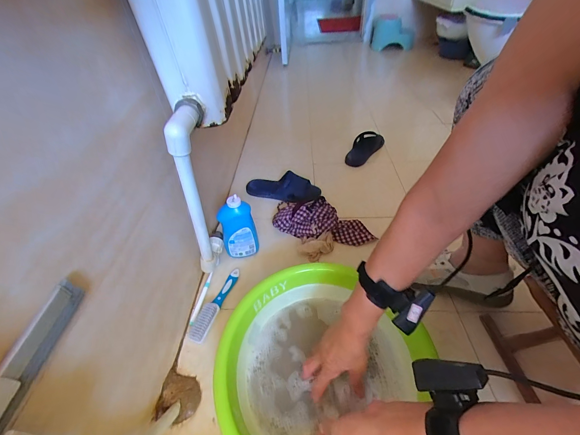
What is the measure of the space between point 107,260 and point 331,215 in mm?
532

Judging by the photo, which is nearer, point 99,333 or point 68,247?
point 68,247

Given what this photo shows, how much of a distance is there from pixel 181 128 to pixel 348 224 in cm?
50.8

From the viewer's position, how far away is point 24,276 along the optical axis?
0.859 ft

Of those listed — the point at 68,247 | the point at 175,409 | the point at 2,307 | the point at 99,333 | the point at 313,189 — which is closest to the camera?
the point at 2,307

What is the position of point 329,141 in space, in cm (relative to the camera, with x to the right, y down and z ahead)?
(27.3, -52.2, 181.1)

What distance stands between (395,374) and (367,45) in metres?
2.42

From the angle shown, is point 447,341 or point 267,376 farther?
point 447,341

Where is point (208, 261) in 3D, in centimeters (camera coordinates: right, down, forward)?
(-18.9, 10.2, 61.8)

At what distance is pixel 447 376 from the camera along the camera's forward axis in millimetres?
294

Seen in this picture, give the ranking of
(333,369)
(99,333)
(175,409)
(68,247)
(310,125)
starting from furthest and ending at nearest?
(310,125), (175,409), (333,369), (99,333), (68,247)

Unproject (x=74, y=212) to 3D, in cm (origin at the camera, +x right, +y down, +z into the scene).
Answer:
(-25.2, -0.6, 31.1)

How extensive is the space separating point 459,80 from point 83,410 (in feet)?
6.90

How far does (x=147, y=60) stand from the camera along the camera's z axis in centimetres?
43.5

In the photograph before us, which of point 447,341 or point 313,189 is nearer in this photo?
point 447,341

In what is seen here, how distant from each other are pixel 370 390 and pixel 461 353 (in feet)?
0.74

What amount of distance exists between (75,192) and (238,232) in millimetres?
368

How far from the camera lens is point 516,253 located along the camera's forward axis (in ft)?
1.29

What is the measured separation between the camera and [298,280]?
21.52 inches

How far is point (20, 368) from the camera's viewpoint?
241mm

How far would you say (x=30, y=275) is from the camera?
26.7cm

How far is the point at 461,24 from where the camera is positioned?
163.9cm

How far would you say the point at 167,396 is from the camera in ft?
1.59
